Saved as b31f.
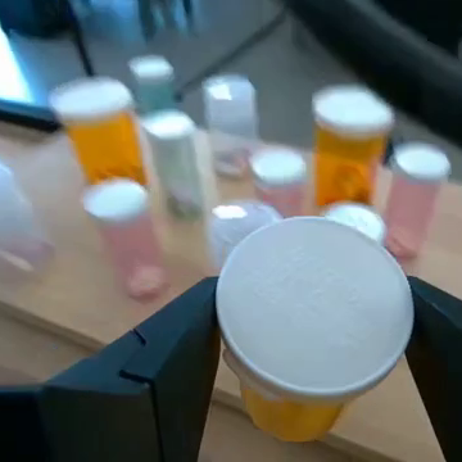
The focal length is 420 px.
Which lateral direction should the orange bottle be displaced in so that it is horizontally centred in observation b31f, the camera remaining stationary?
left
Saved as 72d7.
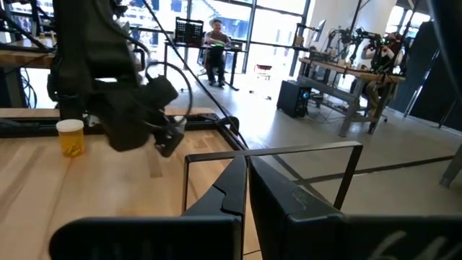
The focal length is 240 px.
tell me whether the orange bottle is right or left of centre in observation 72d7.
left
